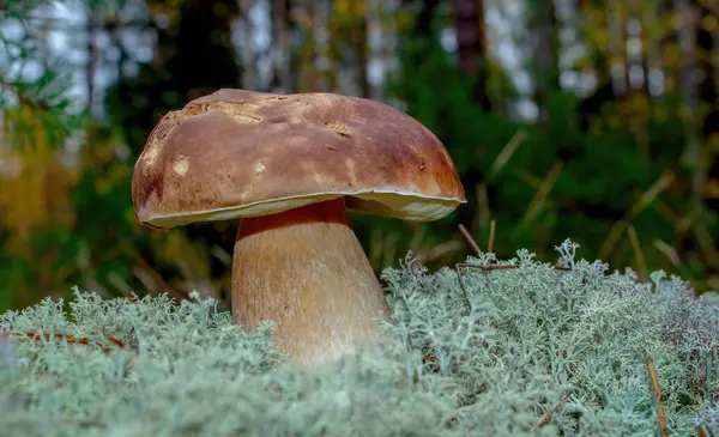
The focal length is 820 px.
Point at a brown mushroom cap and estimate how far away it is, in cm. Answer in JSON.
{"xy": [290, 161], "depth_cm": 29.0}
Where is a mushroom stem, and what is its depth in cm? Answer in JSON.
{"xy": [307, 281], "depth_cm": 33.2}
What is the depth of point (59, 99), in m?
0.39
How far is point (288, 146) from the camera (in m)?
0.29
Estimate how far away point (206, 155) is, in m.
0.30
